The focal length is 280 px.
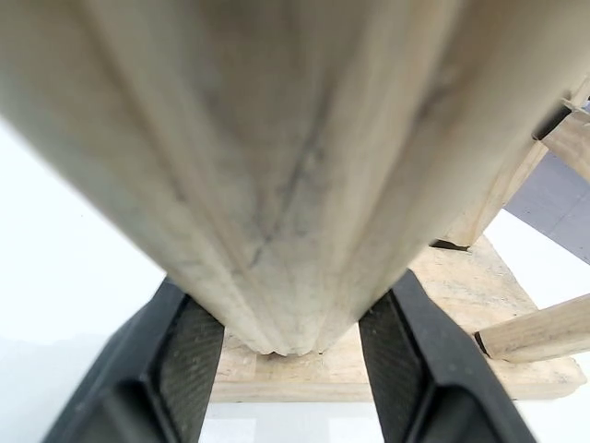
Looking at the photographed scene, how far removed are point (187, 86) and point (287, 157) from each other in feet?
0.046

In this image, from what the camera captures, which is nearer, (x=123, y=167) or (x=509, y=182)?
(x=123, y=167)

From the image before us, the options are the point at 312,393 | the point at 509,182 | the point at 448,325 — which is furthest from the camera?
the point at 509,182

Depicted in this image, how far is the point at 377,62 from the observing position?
3.1 cm

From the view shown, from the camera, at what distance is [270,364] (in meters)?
0.119

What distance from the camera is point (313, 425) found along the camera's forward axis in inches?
4.71

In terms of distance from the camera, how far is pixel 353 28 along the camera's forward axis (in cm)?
2.8

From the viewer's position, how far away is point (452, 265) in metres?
0.200

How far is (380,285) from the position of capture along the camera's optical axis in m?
0.066

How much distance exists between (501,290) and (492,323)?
0.036m

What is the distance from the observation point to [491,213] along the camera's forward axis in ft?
0.663

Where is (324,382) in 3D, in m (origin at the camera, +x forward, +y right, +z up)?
(0.118, 0.013, -0.061)

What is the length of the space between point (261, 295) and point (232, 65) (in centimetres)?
4.5

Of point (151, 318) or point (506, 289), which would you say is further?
point (506, 289)

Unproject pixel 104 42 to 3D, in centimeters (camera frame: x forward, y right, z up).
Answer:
(2.9, -2.0, 2.0)

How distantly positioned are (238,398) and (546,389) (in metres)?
0.161

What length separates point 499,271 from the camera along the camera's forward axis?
20.6 cm

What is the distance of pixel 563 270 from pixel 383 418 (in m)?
0.290

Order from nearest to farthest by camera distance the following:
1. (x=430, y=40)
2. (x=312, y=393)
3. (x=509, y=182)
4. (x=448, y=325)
(x=430, y=40) → (x=448, y=325) → (x=312, y=393) → (x=509, y=182)

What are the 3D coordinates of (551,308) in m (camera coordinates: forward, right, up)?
(0.134, 0.124, -0.034)

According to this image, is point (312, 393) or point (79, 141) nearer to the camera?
point (79, 141)

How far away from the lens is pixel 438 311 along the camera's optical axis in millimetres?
63

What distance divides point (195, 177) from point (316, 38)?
0.077 ft
